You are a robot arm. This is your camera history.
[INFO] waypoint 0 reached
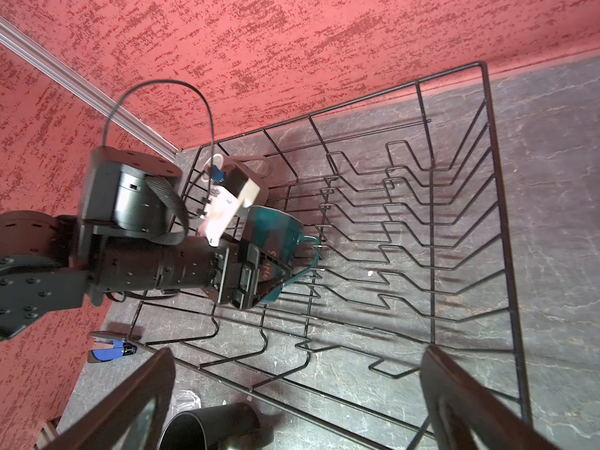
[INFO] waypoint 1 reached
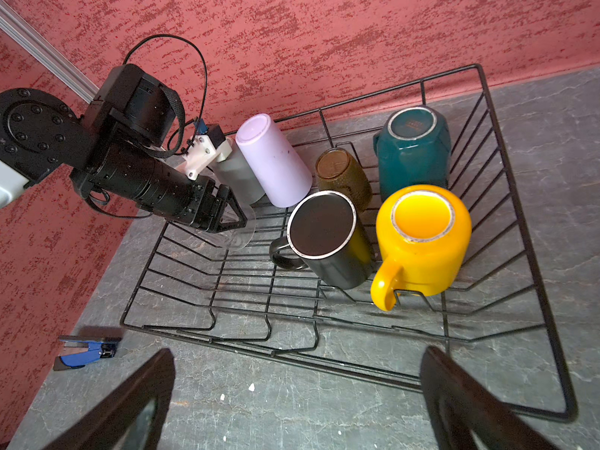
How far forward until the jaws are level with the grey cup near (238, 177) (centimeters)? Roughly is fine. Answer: 37 cm.
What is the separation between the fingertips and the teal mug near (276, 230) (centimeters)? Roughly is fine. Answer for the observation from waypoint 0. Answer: 23 cm.
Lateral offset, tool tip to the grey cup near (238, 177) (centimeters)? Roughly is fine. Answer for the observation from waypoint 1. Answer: Left 9 cm.
